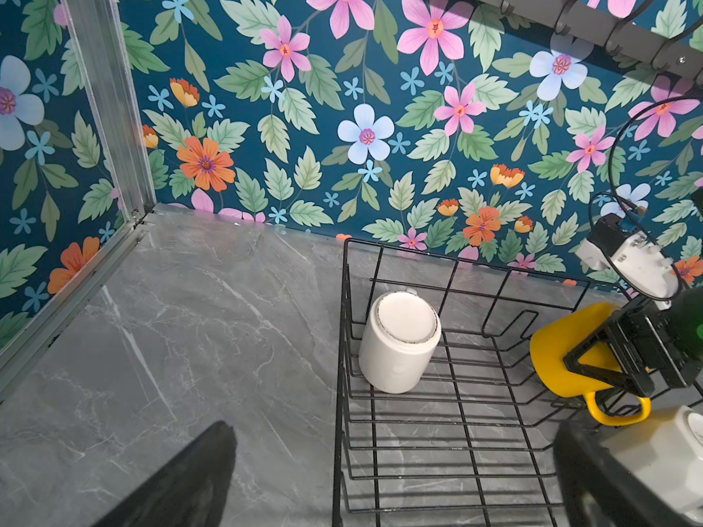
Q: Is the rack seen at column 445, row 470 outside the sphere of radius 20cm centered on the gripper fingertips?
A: yes
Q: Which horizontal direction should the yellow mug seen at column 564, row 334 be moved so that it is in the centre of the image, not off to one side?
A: left
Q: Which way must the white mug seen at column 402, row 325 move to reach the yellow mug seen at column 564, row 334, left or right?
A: right
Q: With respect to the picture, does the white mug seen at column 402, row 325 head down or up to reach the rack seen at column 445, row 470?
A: down
